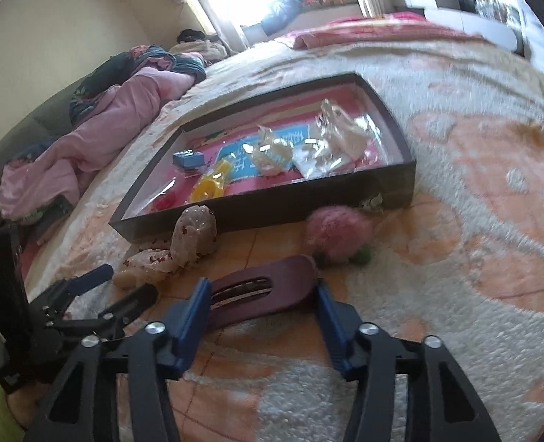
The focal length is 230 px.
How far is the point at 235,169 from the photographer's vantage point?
0.25 meters

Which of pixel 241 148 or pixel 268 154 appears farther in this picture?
pixel 241 148

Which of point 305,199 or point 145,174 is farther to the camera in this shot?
point 145,174

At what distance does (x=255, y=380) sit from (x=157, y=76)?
1037 millimetres

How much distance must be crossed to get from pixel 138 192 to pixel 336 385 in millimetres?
302

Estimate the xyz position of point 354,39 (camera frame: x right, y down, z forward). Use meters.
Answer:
(0.251, -0.537, 0.494)

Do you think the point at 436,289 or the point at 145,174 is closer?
the point at 436,289

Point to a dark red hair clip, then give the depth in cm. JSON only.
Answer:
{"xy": [264, 292], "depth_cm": 11.6}

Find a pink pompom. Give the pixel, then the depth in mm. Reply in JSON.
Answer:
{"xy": [339, 231], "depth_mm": 123}

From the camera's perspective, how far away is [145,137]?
0.59 m

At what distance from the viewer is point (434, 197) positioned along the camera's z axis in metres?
0.14

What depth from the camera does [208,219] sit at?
0.15m

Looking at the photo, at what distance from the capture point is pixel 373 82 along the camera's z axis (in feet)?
0.99

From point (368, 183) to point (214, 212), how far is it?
11.3 cm

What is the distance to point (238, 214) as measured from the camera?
0.17 metres

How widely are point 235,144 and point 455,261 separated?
27.7 cm

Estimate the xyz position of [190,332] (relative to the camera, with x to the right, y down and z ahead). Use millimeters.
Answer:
(-32, 44, 80)

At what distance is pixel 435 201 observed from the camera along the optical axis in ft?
0.45

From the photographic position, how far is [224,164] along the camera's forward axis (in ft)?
0.79
